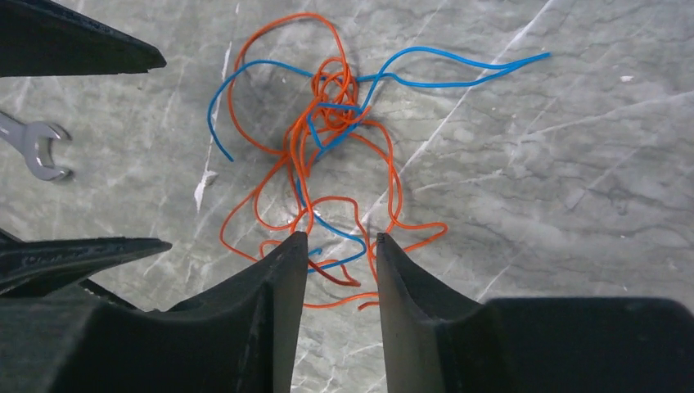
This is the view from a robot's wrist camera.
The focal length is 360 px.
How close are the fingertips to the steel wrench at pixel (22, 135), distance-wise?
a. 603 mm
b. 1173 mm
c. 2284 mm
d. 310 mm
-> d. 310 mm
